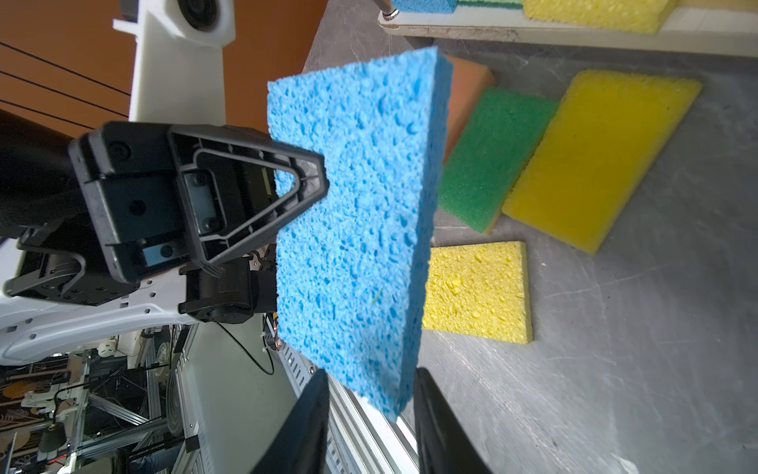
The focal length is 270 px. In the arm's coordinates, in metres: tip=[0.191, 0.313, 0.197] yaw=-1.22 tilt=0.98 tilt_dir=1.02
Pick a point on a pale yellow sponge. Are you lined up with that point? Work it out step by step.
Pale yellow sponge: pixel (625, 15)
Spot straight below the gripper: (386, 374)
Error right in the image ≈ 0.099 m
Error up in the image ≈ 0.167 m
Image right, in the arm's axes = (cos(yaw), sin(yaw)) = (cos(-1.22), sin(-1.22)) = (0.344, -0.939)
Image up, in the arm's axes = (-sin(yaw), cos(yaw)) = (0.939, 0.344)
Move = error right × image right + error up × image up = 0.099 × (0.344, -0.939) + 0.167 × (0.939, 0.344) = (0.191, -0.036) m
New position = tip + move = (0.191, 0.313) + (0.191, -0.036) = (0.382, 0.277) m
Distance to move = √(0.191² + (-0.036)²) = 0.194 m
Lined up (within 0.02 m)? 0.194 ≥ 0.02, so no
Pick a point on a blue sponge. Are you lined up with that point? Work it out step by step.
Blue sponge: pixel (364, 112)
Spot straight below the gripper: (386, 374)
Error right in the image ≈ 0.015 m (as if seen from straight overhead; perspective puts the point's pixel left of the landing spot)
Error up in the image ≈ 0.086 m
Image right, in the arm's axes = (cos(yaw), sin(yaw)) = (cos(-1.22), sin(-1.22)) = (0.344, -0.939)
Image up, in the arm's axes = (-sin(yaw), cos(yaw)) = (0.939, 0.344)
Move = error right × image right + error up × image up = 0.015 × (0.344, -0.939) + 0.086 × (0.939, 0.344) = (0.086, 0.015) m
New position = tip + move = (0.191, 0.313) + (0.086, 0.015) = (0.277, 0.328) m
Distance to move = √(0.086² + 0.015²) = 0.087 m
Lined up (within 0.02 m)? 0.087 ≥ 0.02, so no
